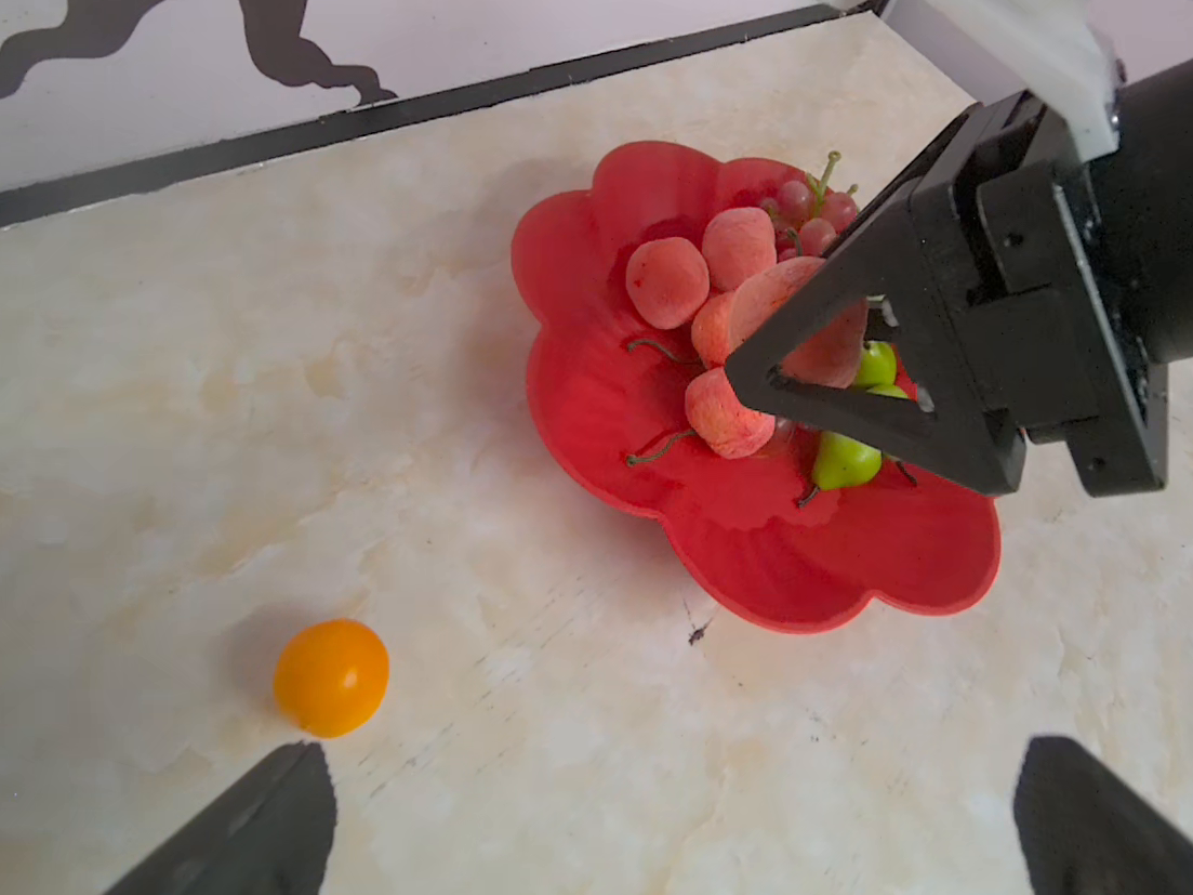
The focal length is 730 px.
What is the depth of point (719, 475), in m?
0.338
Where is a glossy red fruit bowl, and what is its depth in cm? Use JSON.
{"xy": [899, 541], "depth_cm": 32.3}
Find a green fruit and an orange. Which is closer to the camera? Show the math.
Green fruit: pixel (856, 469), depth ≈ 34.2 cm
Orange: pixel (336, 662), depth ≈ 22.1 cm
Depths: 22.1 < 34.2
Closer: orange
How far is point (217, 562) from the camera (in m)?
0.250
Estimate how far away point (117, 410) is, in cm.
26.6
